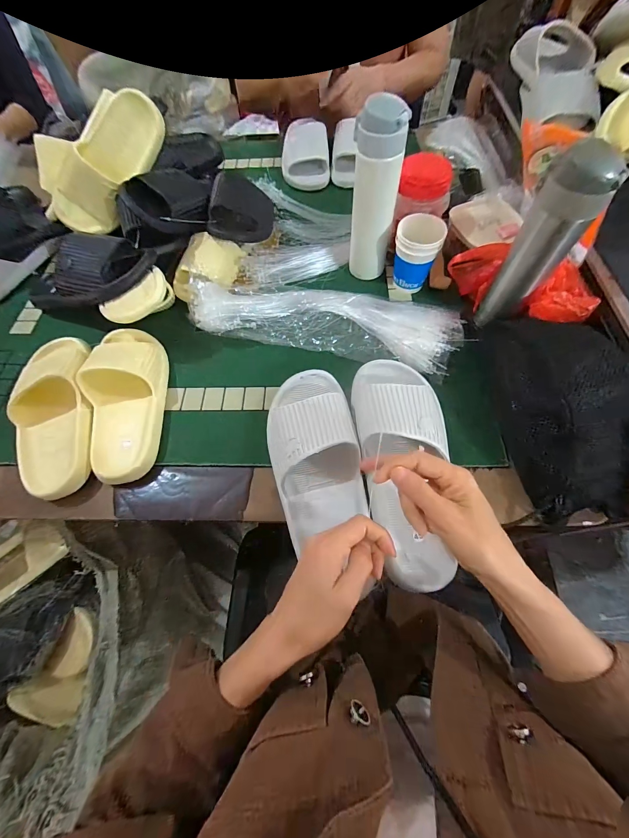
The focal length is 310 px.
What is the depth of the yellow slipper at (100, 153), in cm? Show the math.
Edge pixels: (104, 89), (104, 234)
Physical size across the line of sight ≈ 25.3 cm
Size in pixels = 234 − 89 = 145 px
Depth = focal length × physical size ÷ size in pixels = 310 × 25.3 ÷ 145 = 54.1 cm
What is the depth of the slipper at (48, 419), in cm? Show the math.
Edge pixels: (49, 342), (55, 500)
Physical size across the line of sight ≈ 21.8 cm
Size in pixels = √((55 − 49)² + (500 − 342)²) = 158 px
Depth = focal length × physical size ÷ size in pixels = 310 × 21.8 ÷ 158 = 42.8 cm
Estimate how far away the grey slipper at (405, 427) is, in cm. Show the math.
Edge pixels: (388, 360), (430, 592)
Physical size across the line of sight ≈ 28.1 cm
Size in pixels = √((430 − 388)² + (592 − 360)²) = 236 px
Depth = focal length × physical size ÷ size in pixels = 310 × 28.1 ÷ 236 = 36.9 cm
